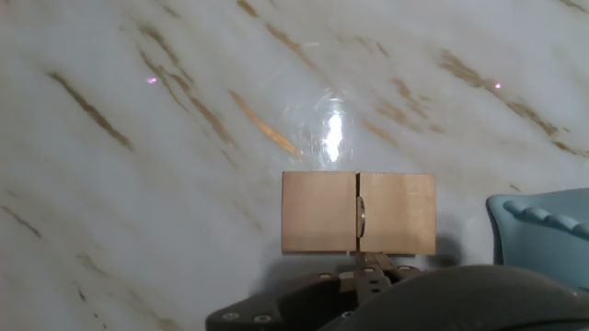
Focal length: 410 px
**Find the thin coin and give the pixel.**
(362, 214)

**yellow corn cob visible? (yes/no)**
no

